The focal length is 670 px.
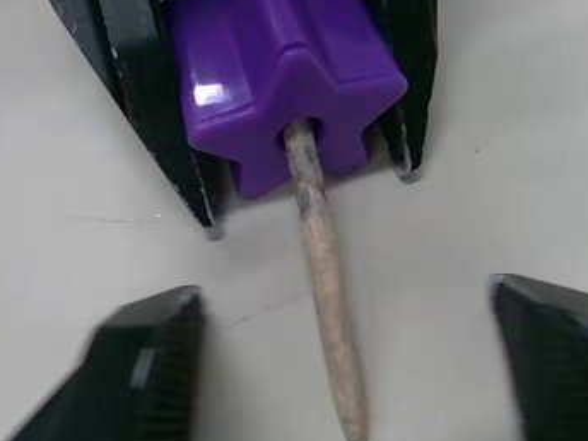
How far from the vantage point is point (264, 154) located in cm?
10.5

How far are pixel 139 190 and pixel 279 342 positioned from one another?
38 millimetres

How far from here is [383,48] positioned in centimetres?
10.4

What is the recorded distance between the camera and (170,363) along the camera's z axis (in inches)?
3.30

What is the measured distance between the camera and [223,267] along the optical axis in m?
0.109

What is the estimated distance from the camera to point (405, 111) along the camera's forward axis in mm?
108

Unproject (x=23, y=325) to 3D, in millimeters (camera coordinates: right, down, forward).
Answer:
(-43, 17, 105)

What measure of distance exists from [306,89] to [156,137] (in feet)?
0.078

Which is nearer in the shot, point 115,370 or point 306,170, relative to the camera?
point 115,370

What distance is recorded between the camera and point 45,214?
0.379 ft

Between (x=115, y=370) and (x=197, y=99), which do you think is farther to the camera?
(x=197, y=99)

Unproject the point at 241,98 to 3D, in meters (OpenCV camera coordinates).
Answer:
(-0.008, -0.018, 0.098)

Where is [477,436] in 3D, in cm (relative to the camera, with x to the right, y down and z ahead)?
(2.5, 3.0, 9.1)

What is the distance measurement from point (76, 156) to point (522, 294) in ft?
0.261

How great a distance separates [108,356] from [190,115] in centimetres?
3.9

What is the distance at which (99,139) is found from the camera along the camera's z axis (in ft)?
0.405

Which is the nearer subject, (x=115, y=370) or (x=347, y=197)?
(x=115, y=370)

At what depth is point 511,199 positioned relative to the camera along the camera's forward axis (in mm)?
111

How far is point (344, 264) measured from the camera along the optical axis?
0.108 m
